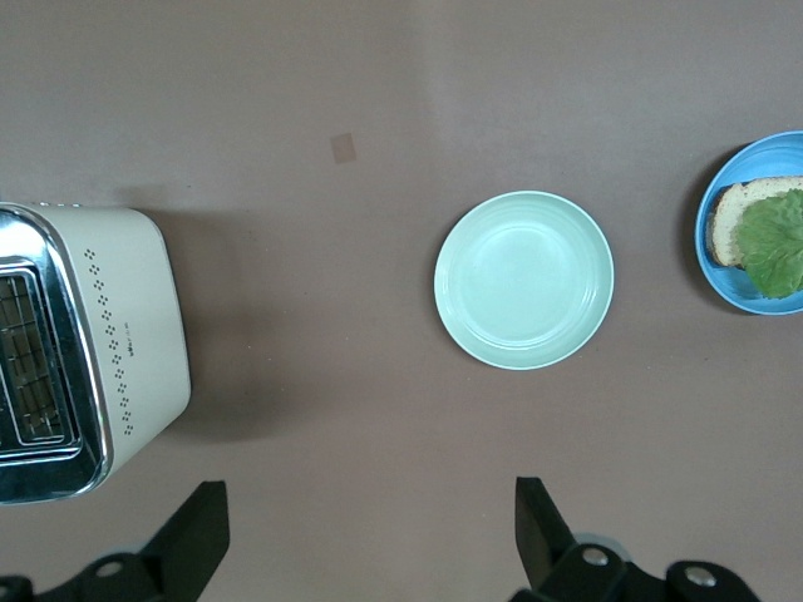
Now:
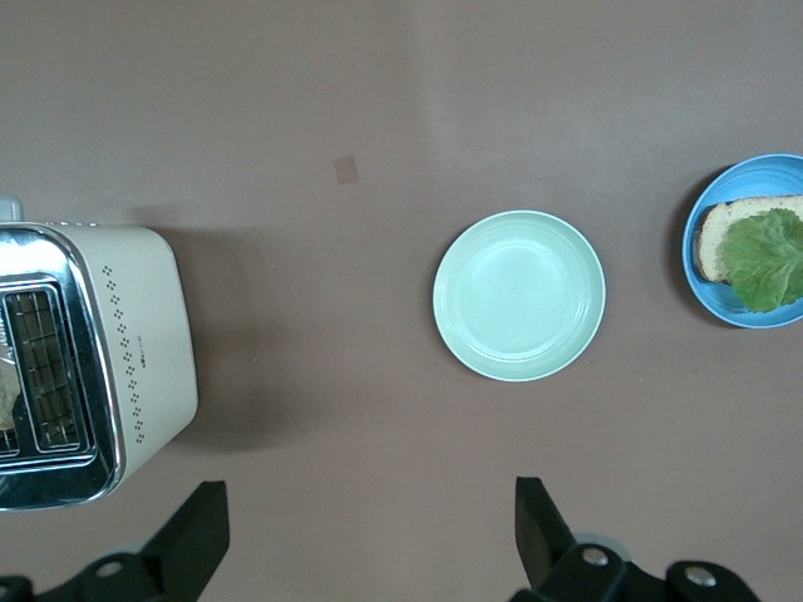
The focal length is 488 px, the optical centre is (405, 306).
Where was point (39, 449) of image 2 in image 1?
[21, 442]
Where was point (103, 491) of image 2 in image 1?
[90, 484]
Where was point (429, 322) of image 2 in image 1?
[430, 308]
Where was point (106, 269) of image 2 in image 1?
[88, 252]
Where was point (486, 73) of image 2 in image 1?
[491, 44]
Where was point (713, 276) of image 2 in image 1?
[726, 260]
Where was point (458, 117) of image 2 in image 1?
[461, 92]
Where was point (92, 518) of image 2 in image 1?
[84, 508]
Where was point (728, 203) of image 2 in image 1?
[744, 184]
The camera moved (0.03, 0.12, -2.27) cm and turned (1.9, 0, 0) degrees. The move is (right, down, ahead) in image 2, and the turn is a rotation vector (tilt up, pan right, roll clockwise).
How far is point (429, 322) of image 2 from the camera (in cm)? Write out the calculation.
Same point in image 1: (430, 308)
Lens distortion: small
With the camera's turn undone = (430, 308) rotated by (-1.9, 0, 0) degrees = (430, 324)
Shift in y = 324 - 322 = 2 px, too small to triangulate
Estimated depth ~ 58.8 cm
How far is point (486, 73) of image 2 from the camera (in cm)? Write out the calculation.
Same point in image 1: (491, 44)
Lens distortion: small
With the camera's turn undone = (491, 44) rotated by (-1.9, 0, 0) degrees = (490, 64)
Shift in y = 64 - 73 = -9 px, too small to triangulate
Estimated depth ~ 54.5 cm
